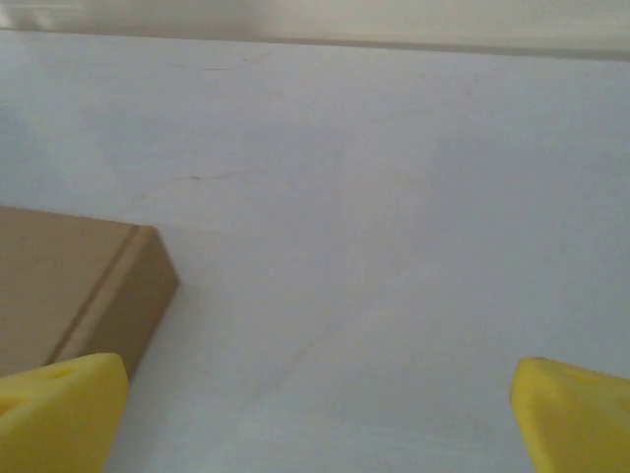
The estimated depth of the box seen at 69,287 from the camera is 0.172 metres.
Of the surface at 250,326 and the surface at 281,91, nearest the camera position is the surface at 250,326.
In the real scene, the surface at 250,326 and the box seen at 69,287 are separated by 0.089 metres, point to point.
